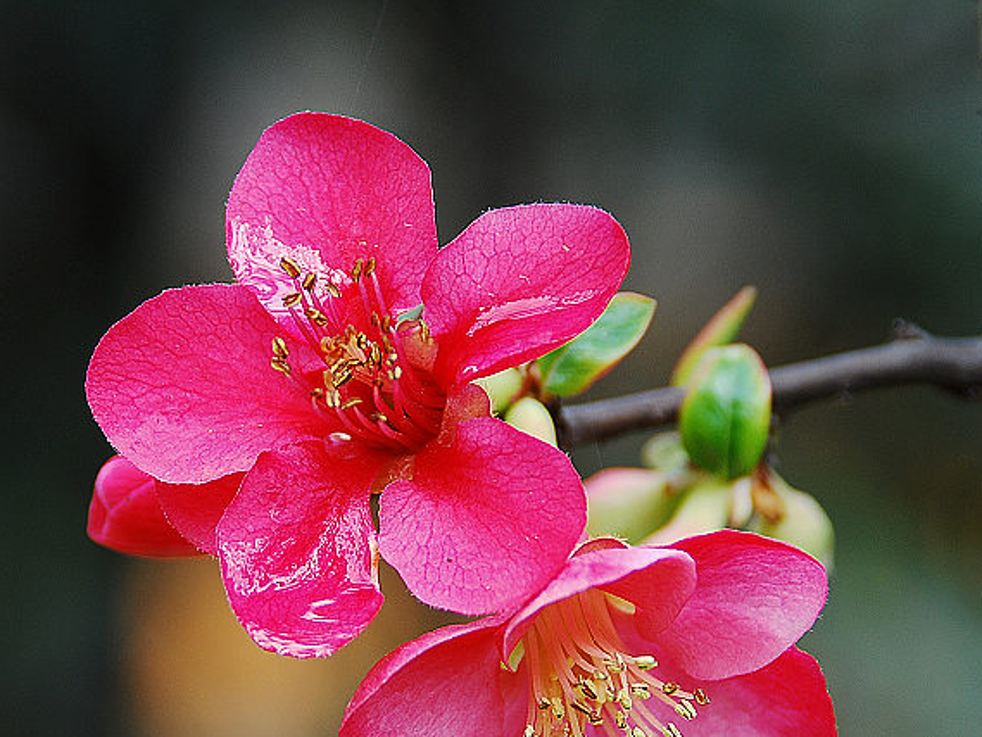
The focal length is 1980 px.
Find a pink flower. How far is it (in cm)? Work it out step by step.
Location: (356, 389)
Edge pixels: (258, 637), (428, 176)
Size in pixels = √((428 − 258)² + (637 − 176)²) = 491 px
True size ≈ 3.5 cm
Distance from the camera = focal length × true size ÷ size in pixels = 1980 × 3.5 ÷ 491 = 14.1 cm
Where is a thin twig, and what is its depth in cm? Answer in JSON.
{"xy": [813, 382], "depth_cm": 16.4}
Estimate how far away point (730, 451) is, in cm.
15.9
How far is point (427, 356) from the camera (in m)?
0.145
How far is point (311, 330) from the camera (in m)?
0.145
